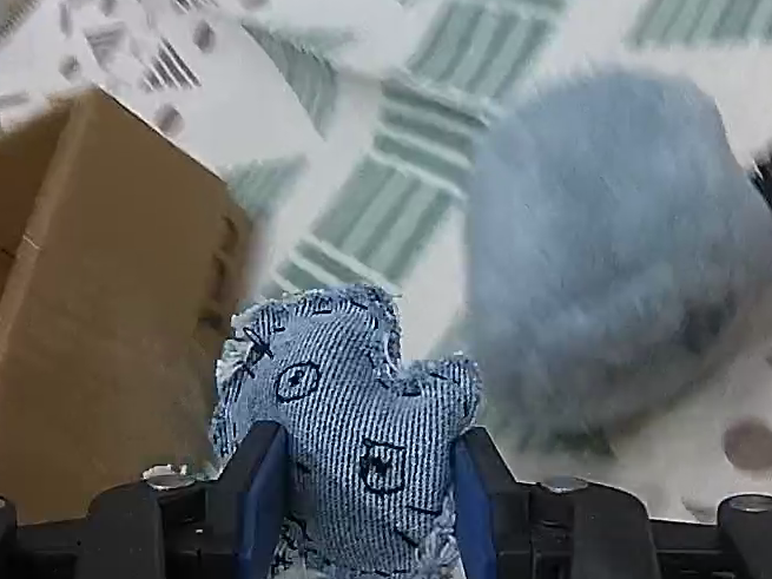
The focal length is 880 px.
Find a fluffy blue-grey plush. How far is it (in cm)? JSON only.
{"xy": [617, 228], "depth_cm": 18.0}
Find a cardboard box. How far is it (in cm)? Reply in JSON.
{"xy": [80, 249], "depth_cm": 27.5}
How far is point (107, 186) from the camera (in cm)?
28.8
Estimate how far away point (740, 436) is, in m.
0.22
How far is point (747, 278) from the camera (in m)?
0.19
